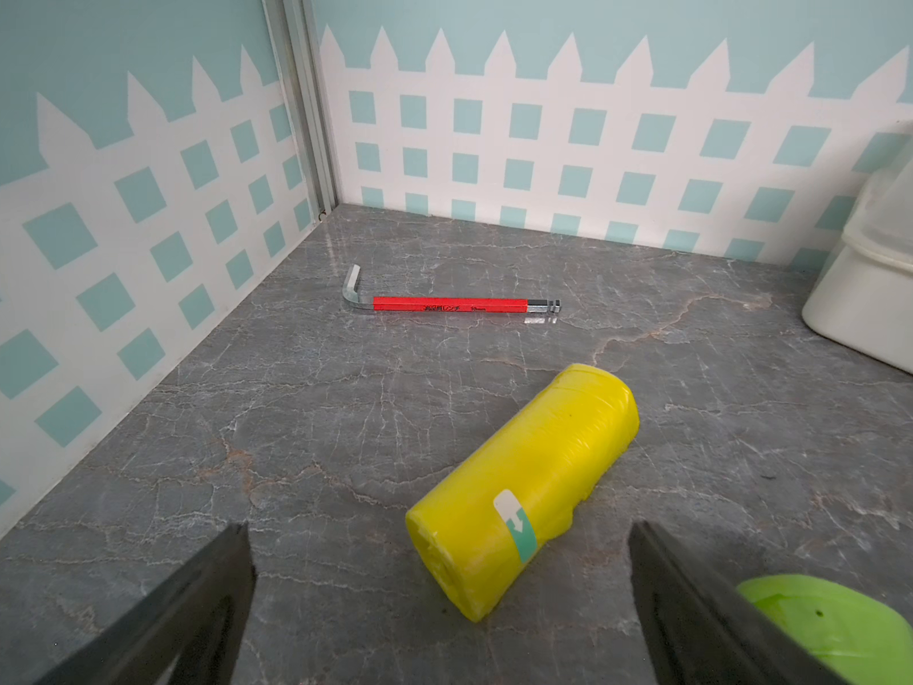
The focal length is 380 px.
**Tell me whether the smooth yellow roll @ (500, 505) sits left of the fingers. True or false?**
False

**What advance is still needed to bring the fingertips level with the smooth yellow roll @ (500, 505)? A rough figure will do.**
2 in

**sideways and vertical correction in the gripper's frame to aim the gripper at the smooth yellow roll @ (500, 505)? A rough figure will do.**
1 in right, 2 in down

